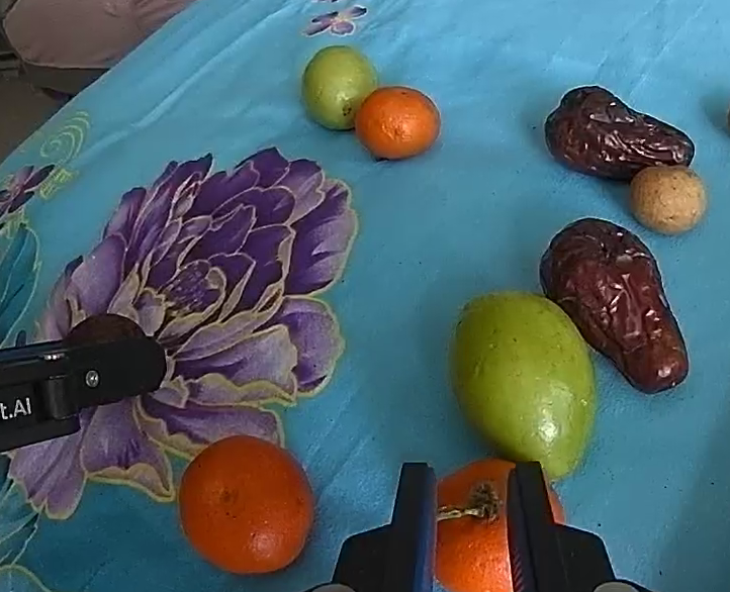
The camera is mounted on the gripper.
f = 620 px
Input: The orange near (480, 537) vs the brown date near (617, 302), which is nearer the lens?
Output: the orange
Input: For the log: distance between the spot at pixel (504, 413) and the brown date near (617, 302) in millimeters?
Output: about 44 millimetres
Input: Find out if the green fruit near (524, 381) is farther than 200 millimetres from the camera
True or false?
Output: false
Input: For the spot at pixel (114, 458) and the spot at pixel (427, 453), how much farther from the camera is the first in millimeters?
Output: about 35 millimetres
